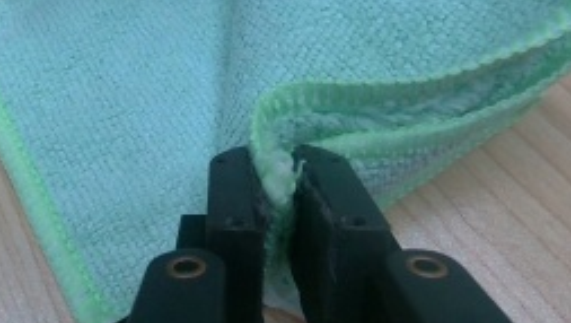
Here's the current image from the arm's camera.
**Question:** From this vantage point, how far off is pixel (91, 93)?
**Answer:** It's roughly 13.9 cm from the lens.

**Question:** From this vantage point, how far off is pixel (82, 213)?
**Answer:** It's roughly 12.3 cm from the lens.

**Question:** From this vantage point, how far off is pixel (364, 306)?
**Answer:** It's roughly 7.3 cm from the lens.

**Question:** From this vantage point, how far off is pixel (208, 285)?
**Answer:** It's roughly 6.4 cm from the lens.

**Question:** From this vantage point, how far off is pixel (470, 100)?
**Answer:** It's roughly 10.6 cm from the lens.

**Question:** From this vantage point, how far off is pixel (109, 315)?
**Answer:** It's roughly 10.5 cm from the lens.

